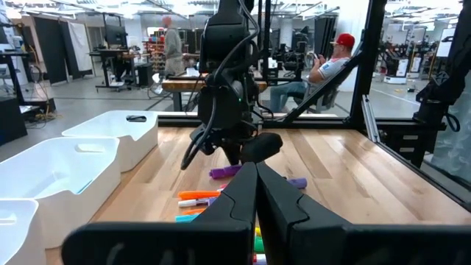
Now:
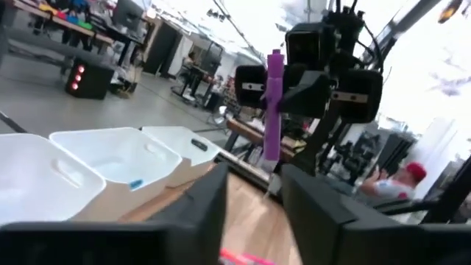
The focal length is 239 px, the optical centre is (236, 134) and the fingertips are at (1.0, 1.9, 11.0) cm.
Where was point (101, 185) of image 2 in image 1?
[34, 207]
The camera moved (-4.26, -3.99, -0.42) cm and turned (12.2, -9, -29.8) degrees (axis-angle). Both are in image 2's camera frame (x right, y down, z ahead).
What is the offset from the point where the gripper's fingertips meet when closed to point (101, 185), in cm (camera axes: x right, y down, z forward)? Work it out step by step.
Match in image 1: (34, 207)
Lens distortion: small
Corrected for the turn = (34, 207) rotated by (-12.2, 9, 29.8) degrees = (64, 156)
Shift in x = 64 - 101 = -37 px
Pixels from centre = 64 - 236 = -172 px
Depth = (focal length · move right - pixels from centre · move ahead) / shift = (239 · (-4.26) - (-172) · (-0.42)) / (-37) = (-1018.14 - 72.24) / (-37) = -1090.38 / (-37) = 29.5 cm
Right of the camera ≈ -16.9 cm
Down from the camera ≈ 6.3 cm
Offset = (right, down, depth) - fingertips = (-16.9, 6.3, 29.5) - (1.0, 1.9, 11.0) = (-17.9, 4.4, 18.5) cm
Would the fingertips close on that exact spot? no
